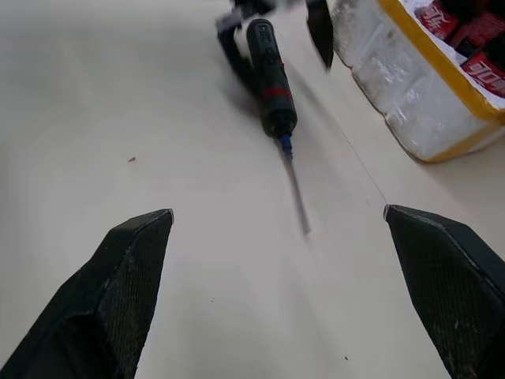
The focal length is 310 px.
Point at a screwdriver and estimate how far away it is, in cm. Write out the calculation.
Location: (279, 118)
Edge pixels: (266, 130), (296, 123)
Size in pixels = √((296 - 266)² + (130 - 123)²) = 31 px
Real size ≈ 3.0 cm
Depth = focal length · real size / size in pixels = 310 · 3.0 / 31 = 30.0 cm
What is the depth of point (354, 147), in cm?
34.8
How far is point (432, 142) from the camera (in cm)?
33.5
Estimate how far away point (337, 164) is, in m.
0.327
